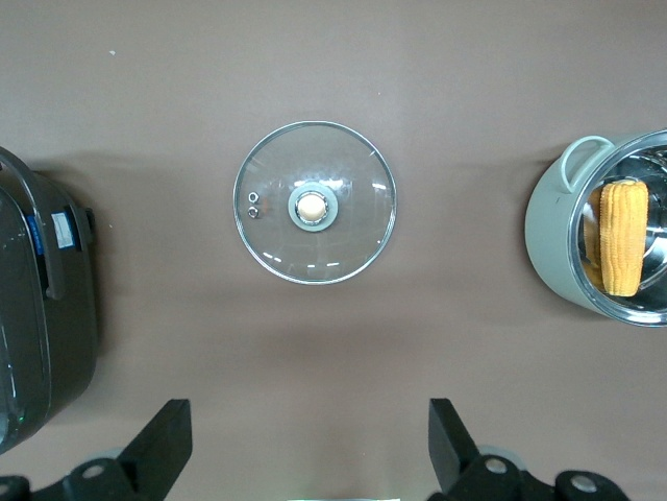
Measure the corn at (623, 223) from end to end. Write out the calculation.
True size ~ 14.6 cm
Edge pixels: (620, 296), (625, 180)
Size in pixels = sqrt((625 - 620)**2 + (296 - 180)**2) = 116 px
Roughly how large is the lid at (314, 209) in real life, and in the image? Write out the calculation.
True size ~ 23.5 cm
Edge pixels: (314, 122), (314, 283)
Size in pixels = 283 - 122 = 161 px
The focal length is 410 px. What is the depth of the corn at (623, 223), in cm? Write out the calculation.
Distance = focal length * true size / size in pixels = 410 * 14.6 / 116 = 51.6 cm
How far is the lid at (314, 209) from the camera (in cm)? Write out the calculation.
Distance = focal length * true size / size in pixels = 410 * 23.5 / 161 = 59.8 cm
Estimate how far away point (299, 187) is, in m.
0.579
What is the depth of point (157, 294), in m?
0.616
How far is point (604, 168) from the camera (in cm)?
46.9
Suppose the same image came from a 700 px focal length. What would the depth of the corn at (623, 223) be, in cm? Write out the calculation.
Distance = focal length * true size / size in pixels = 700 * 14.6 / 116 = 88.1 cm
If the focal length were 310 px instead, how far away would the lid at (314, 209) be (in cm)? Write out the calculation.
Distance = focal length * true size / size in pixels = 310 * 23.5 / 161 = 45.2 cm
